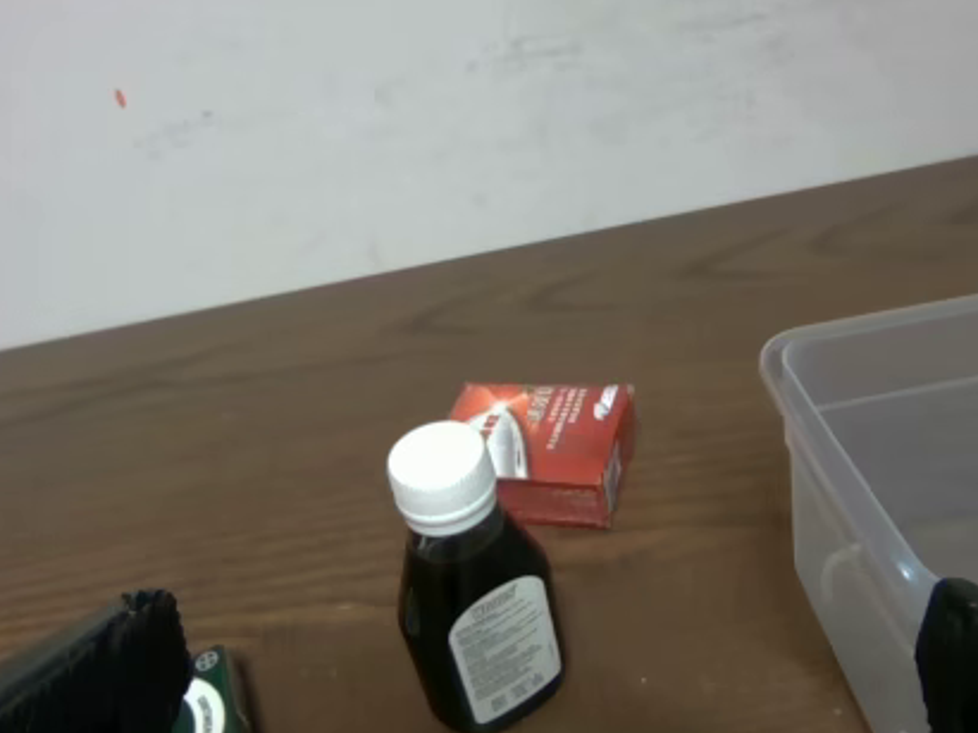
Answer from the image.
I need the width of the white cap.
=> Approx. 2.9cm
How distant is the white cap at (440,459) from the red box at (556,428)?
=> Approx. 13.4cm
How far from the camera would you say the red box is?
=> Approx. 35.1cm
